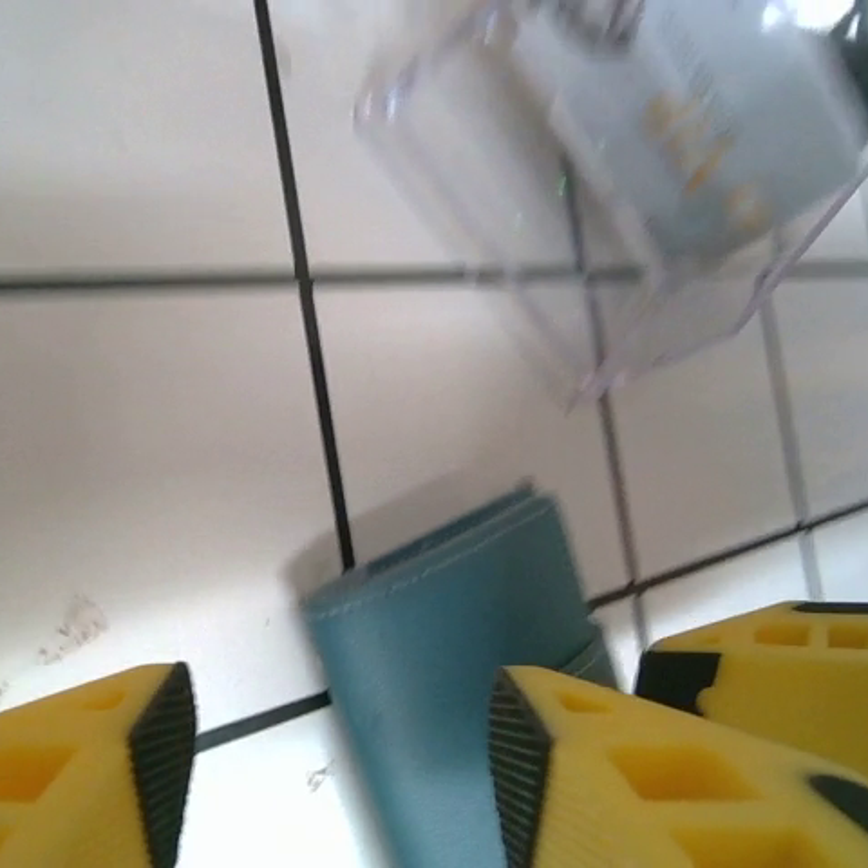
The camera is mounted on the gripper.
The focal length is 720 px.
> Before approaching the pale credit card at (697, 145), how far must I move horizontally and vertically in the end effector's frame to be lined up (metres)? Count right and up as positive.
(0.096, 0.058)
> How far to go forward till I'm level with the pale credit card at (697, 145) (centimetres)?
13.8
